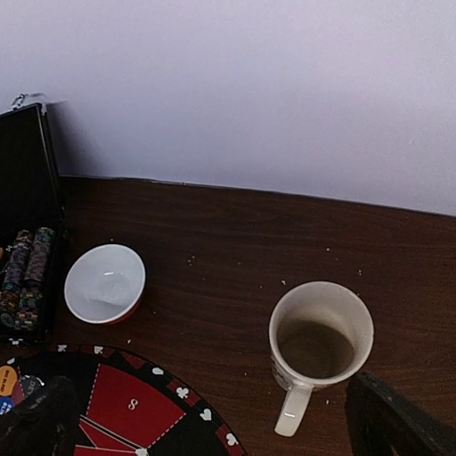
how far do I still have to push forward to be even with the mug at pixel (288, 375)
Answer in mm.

about 114 millimeters

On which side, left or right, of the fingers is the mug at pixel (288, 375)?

right

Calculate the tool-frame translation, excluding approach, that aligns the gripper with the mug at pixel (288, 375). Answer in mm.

67 millimeters to the right and 127 millimeters down

